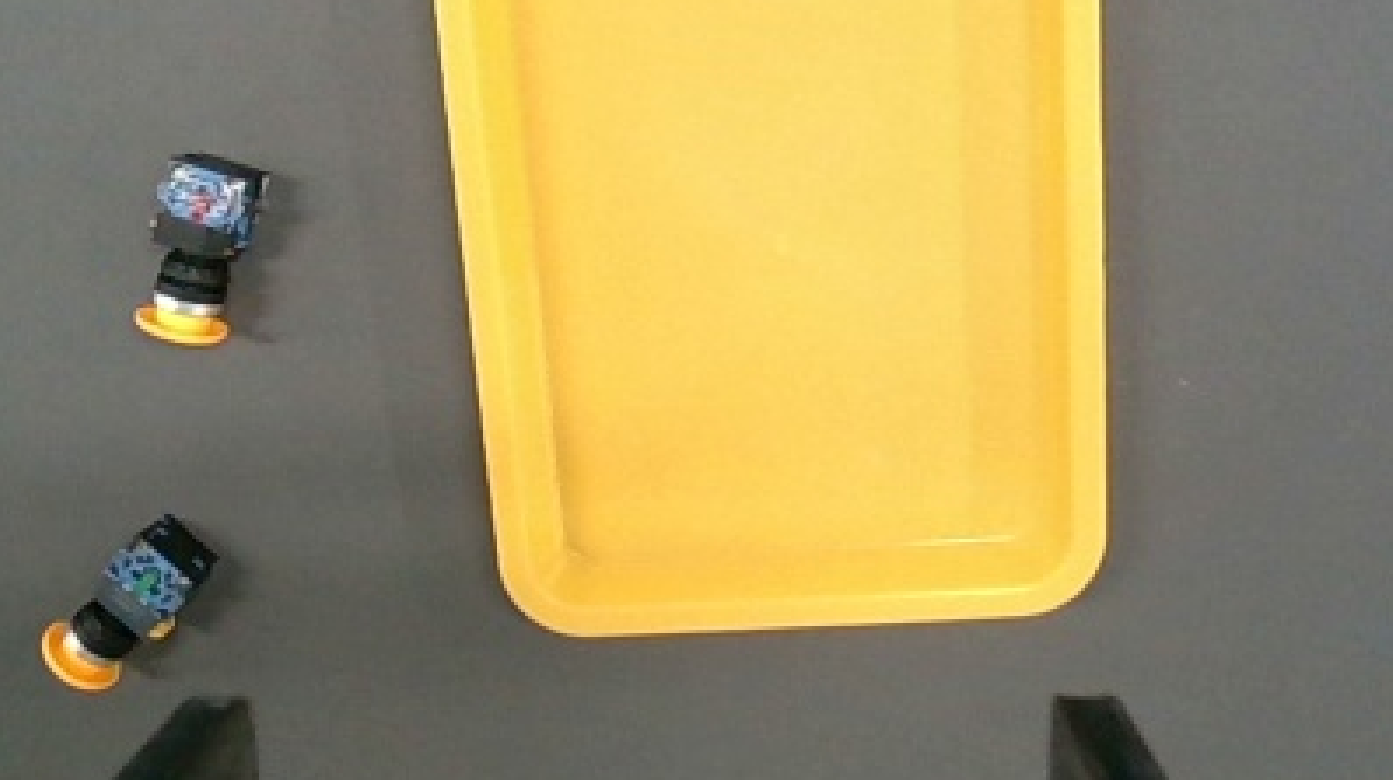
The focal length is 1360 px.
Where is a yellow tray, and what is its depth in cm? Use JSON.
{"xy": [771, 103], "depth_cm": 57.6}
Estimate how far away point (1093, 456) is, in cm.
57.5
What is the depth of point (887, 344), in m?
0.595
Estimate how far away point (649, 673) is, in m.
0.636
